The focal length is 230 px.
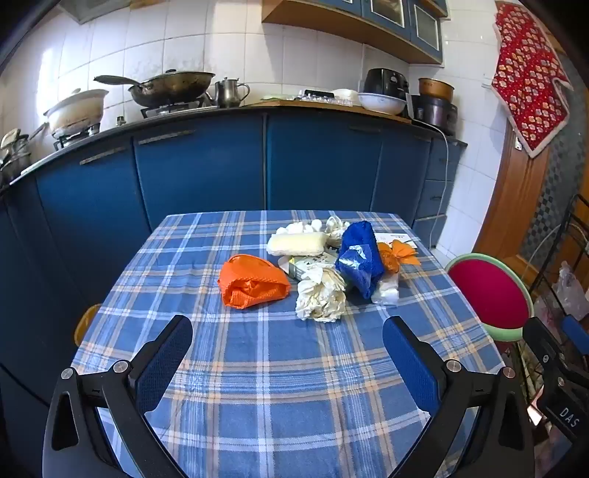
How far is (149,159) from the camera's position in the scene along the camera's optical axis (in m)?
0.496

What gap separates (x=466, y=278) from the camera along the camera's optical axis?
0.426 metres

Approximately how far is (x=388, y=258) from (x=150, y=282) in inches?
13.66

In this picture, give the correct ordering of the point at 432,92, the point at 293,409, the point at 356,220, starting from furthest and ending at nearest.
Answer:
the point at 432,92, the point at 356,220, the point at 293,409

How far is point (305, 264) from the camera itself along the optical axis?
30.6 cm

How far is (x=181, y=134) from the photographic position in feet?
1.620

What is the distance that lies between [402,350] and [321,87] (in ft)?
4.389

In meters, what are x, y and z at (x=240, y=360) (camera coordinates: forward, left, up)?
(0.215, 0.051, -0.115)

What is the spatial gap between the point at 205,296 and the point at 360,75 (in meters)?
1.459

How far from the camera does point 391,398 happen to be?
17.2 cm

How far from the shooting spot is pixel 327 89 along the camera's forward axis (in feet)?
3.379

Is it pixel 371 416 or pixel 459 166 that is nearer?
pixel 371 416

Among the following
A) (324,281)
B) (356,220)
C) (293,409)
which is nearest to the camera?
(293,409)

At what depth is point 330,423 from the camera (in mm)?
158

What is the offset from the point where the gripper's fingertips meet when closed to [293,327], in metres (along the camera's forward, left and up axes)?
(0.122, -0.005, -0.054)

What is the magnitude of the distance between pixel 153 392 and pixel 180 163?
619 millimetres

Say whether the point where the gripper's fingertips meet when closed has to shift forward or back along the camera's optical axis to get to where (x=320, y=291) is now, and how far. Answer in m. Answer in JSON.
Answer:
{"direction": "forward", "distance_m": 0.110}

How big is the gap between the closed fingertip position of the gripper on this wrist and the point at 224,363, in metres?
0.133

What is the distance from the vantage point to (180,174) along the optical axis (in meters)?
0.560

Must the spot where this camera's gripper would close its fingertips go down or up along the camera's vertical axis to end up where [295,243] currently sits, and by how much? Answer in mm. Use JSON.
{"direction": "up", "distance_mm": 46}

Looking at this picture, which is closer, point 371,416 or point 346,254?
point 371,416

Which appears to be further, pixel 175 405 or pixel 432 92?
pixel 432 92

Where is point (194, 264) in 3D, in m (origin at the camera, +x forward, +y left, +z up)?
(0.345, 0.154, -0.022)

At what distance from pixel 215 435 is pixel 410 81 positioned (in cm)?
193.9

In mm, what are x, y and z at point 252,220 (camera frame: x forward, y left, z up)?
(468, 78, 63)

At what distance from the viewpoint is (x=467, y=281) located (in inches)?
16.84

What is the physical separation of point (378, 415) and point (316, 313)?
5.26 inches
